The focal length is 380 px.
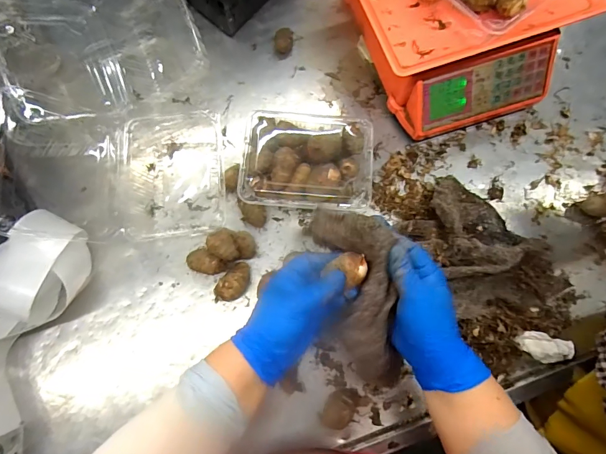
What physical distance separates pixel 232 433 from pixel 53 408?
295 mm

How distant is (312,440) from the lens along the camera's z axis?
0.480 meters

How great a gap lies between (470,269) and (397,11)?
0.345 meters

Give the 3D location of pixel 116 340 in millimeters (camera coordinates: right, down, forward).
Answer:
(-247, 150, 506)

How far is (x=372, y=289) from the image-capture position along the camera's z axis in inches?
14.35

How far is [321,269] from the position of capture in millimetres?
391

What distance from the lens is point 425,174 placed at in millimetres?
563

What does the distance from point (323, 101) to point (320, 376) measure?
0.401 m

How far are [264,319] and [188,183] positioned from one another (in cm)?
27.8

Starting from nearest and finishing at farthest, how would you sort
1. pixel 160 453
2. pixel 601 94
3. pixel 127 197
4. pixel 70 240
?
pixel 160 453, pixel 70 240, pixel 127 197, pixel 601 94

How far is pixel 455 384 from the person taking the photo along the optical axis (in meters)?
0.343

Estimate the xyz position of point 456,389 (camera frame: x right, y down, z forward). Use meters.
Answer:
(0.138, 0.146, 0.342)

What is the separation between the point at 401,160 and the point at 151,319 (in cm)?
41.6

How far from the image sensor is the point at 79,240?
482 millimetres

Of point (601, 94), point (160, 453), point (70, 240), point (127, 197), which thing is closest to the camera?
point (160, 453)

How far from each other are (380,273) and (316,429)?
0.250m

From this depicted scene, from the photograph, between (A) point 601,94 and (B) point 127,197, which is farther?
(A) point 601,94

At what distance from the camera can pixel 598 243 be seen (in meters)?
0.546

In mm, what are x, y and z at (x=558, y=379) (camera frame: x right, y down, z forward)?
(332, 199, 496)

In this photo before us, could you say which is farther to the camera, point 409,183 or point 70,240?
point 409,183

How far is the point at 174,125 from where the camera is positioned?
1.870 feet

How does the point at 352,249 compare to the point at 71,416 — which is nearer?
the point at 352,249

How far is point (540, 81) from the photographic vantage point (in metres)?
0.546
